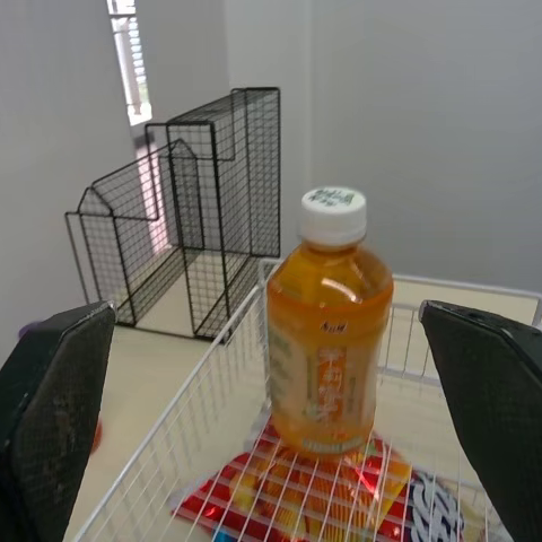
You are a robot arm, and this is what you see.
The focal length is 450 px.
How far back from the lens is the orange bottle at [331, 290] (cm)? Relative to the camera, the orange bottle at [331, 290] sits at a depth of 19 centimetres.
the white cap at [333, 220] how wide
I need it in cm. The white cap at [333, 220] measures 3 centimetres across.
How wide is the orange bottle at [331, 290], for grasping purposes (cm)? Width-wise, the orange bottle at [331, 290] comes in at 5 centimetres.
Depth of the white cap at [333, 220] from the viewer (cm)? The distance from the camera to the white cap at [333, 220] is 18 centimetres.
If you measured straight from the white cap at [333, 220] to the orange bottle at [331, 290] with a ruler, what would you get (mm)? The estimated distance from the orange bottle at [331, 290] to the white cap at [333, 220] is 29 millimetres.
